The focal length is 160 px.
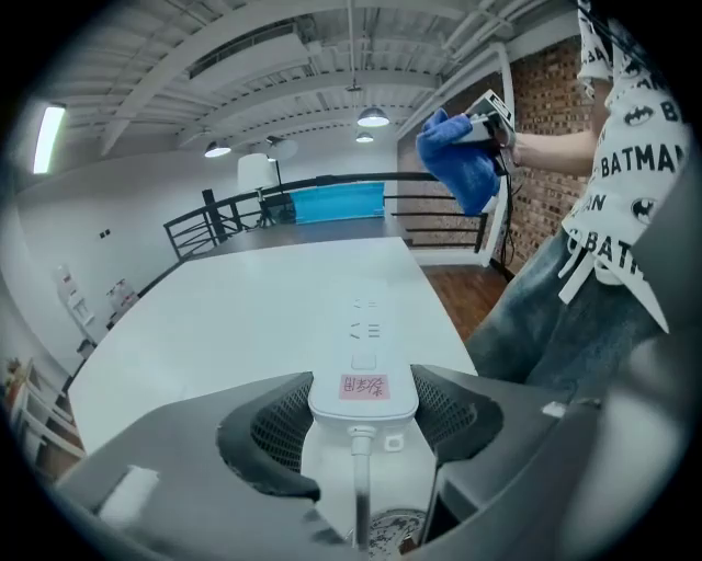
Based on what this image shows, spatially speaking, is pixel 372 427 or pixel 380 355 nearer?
pixel 372 427

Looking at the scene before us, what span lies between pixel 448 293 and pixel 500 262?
913 mm

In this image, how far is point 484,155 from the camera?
16.4cm

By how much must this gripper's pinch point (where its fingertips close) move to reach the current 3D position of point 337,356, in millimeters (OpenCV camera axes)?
(-21, 0, 3)

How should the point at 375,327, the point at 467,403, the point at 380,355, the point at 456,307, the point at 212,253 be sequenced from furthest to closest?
the point at 456,307, the point at 212,253, the point at 375,327, the point at 380,355, the point at 467,403

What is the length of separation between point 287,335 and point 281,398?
0.133 meters

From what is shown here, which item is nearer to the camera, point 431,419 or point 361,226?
point 431,419

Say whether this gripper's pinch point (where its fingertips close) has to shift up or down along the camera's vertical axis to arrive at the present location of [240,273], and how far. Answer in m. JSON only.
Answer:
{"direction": "up", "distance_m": 0.075}

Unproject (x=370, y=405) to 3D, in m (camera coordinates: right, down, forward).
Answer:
(0.008, 0.067, 0.077)

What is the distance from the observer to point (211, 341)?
18.6 centimetres

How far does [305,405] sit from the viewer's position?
0.277 ft

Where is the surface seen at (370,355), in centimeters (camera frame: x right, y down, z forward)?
(1.1, 5.3, 11.3)

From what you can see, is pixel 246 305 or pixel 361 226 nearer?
pixel 246 305

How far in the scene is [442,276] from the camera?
5.089ft

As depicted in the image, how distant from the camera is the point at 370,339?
0.419ft

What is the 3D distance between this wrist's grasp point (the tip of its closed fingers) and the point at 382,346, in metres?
0.017

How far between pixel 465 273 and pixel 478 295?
0.368 m

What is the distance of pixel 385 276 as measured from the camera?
27.4 cm

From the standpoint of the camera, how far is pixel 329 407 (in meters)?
0.077

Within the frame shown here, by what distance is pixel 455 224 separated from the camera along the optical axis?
1712 mm

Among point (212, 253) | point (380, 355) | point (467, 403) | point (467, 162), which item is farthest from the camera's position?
point (212, 253)

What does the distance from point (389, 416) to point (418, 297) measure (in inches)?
6.77

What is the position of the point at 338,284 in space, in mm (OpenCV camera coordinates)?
(-28, 3, 274)

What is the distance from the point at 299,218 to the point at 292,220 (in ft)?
0.442

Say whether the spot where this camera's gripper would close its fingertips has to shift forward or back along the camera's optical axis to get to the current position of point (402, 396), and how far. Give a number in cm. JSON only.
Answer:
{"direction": "back", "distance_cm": 2.9}

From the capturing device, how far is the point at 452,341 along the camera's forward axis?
0.509ft
